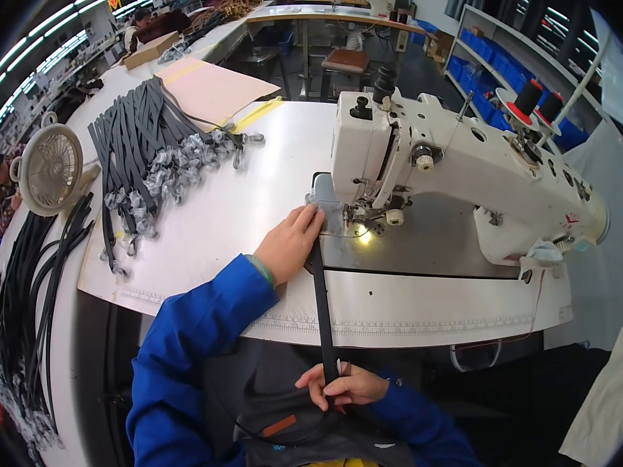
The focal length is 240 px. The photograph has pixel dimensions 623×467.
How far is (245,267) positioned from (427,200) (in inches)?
13.19

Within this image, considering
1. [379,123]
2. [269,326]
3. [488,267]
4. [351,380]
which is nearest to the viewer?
[379,123]

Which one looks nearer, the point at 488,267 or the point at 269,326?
the point at 269,326

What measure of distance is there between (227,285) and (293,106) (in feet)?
1.44

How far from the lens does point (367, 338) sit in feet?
1.03

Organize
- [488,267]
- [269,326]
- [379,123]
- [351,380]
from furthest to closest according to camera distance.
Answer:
[488,267] > [269,326] > [351,380] > [379,123]

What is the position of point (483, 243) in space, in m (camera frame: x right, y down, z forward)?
(0.326, 0.016, 0.367)

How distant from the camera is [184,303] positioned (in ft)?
0.84

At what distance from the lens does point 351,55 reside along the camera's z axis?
1.17m

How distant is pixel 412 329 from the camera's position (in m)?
0.32

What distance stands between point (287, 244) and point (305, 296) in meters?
0.08

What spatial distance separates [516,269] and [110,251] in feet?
2.69

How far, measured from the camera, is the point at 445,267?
360 millimetres

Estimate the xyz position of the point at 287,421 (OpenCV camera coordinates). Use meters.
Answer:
(-0.046, 0.335, 0.326)

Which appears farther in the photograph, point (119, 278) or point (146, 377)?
point (119, 278)

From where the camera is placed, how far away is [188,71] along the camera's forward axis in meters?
0.67

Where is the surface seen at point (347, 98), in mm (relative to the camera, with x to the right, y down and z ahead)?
(34, -131, 202)

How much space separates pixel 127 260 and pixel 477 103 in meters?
2.48

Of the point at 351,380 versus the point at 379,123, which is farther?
the point at 351,380

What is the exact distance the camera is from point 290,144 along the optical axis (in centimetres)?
46.6

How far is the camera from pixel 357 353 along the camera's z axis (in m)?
0.43

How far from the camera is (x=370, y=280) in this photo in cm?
34.9

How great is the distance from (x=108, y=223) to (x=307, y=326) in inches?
18.01
